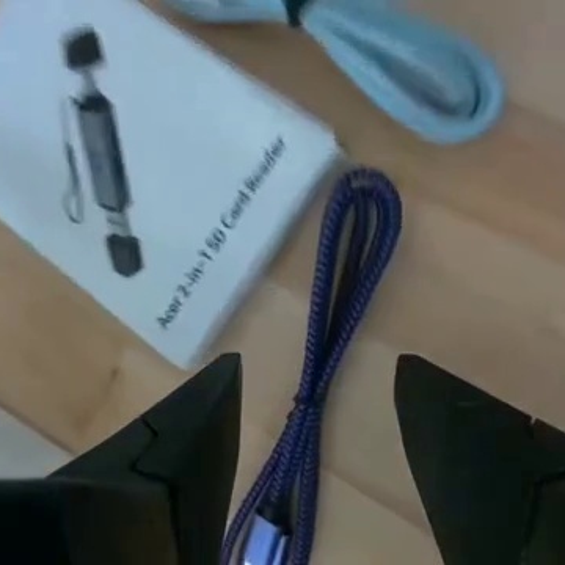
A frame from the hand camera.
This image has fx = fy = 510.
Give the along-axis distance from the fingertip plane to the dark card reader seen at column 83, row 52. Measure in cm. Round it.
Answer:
7 centimetres.
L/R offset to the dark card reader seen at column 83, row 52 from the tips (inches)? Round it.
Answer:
Around 3 inches left.
